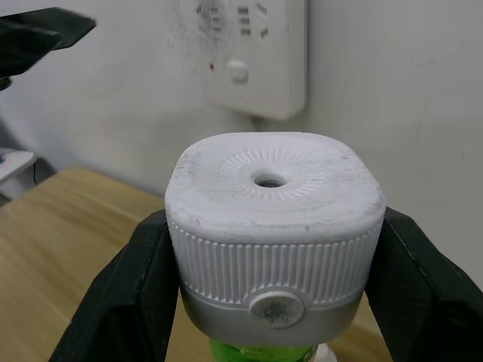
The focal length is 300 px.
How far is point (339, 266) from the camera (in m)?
0.066
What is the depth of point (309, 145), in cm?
9.9
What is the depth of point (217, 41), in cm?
20.4
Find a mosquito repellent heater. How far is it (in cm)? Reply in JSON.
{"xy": [272, 226], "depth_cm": 6.1}
